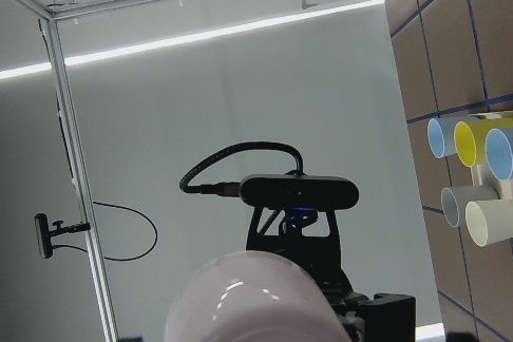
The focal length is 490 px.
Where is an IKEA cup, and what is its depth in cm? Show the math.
Position in the image: (502, 219)
Opposite edges: (497, 200), (502, 240)
Apparent size = √((502 - 497)² + (240 - 200)²) = 40 px
Real size ≈ 6.7 cm
Depth = focal length × real size / apparent size = 490 × 6.7 / 40 = 82.1 cm
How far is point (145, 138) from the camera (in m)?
2.368
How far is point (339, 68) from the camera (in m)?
2.325
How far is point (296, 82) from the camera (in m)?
2.335
